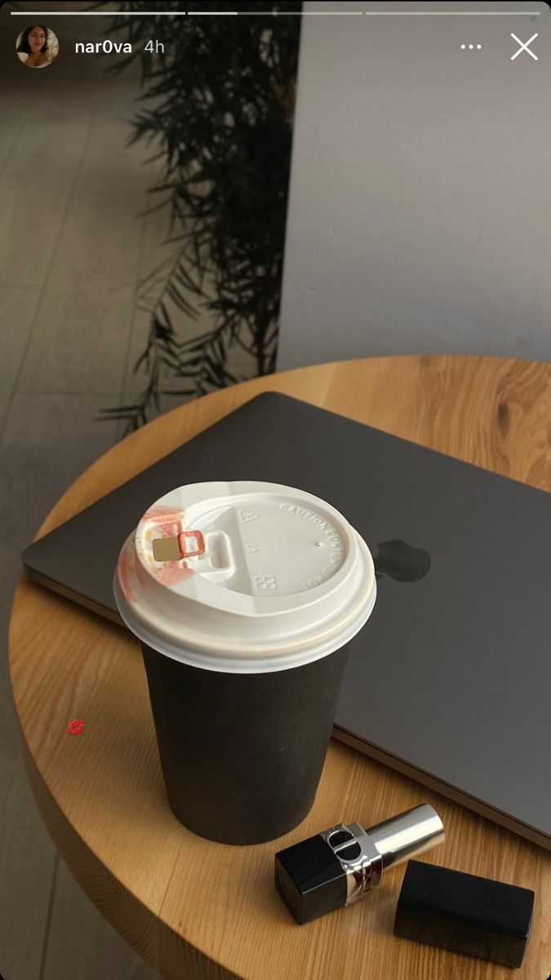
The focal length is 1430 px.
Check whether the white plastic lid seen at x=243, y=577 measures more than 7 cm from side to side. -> yes
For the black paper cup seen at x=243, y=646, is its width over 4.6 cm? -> yes
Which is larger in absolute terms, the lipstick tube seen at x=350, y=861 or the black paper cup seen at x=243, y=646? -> black paper cup
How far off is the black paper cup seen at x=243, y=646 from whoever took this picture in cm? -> 48.8
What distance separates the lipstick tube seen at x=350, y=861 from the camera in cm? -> 53.5
